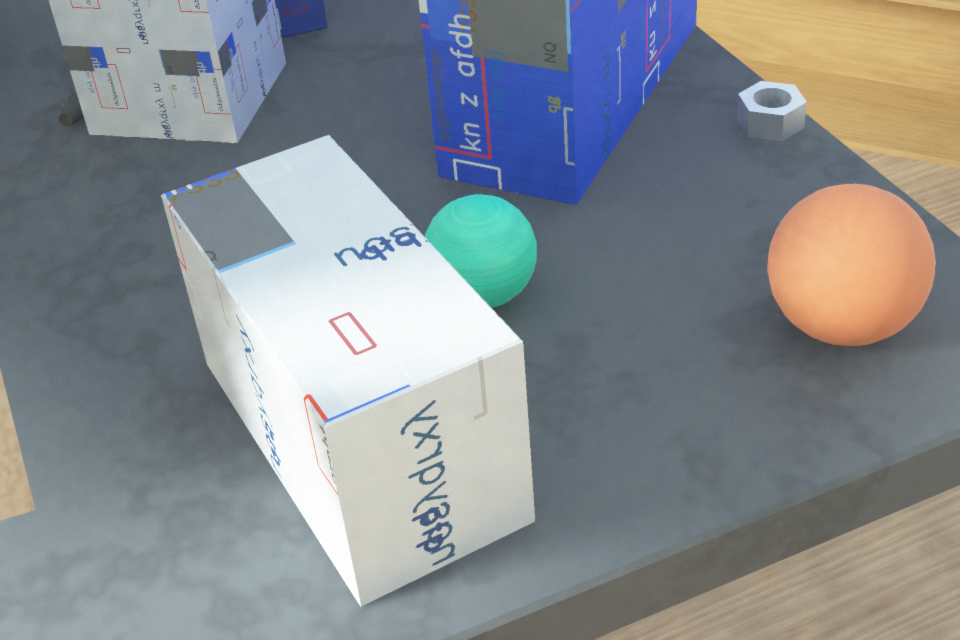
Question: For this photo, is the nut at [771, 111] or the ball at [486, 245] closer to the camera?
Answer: the ball

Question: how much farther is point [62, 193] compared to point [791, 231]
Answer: 13.3 cm

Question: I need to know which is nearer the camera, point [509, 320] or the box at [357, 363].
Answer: the box at [357, 363]

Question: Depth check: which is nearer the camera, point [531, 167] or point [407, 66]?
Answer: point [531, 167]

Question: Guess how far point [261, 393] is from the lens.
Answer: 42.6 cm

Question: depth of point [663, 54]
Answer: 63.0 cm

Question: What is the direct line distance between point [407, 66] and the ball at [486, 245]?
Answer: 20.2 cm

